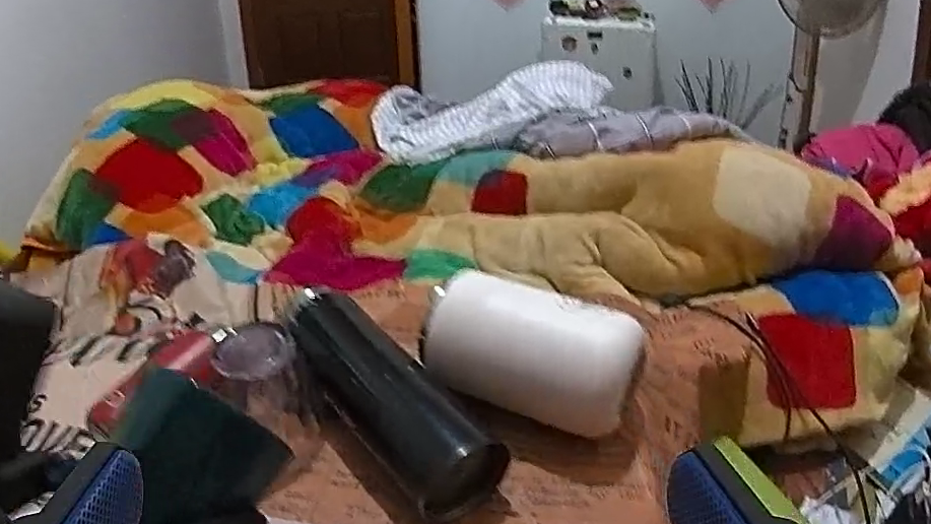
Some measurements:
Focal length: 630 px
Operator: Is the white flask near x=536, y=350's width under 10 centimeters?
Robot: Yes.
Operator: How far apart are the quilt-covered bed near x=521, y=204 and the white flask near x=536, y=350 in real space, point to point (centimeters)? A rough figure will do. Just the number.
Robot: 50
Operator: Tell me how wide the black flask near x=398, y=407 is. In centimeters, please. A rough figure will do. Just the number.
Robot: 6
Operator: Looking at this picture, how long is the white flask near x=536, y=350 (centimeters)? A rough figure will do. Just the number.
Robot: 14
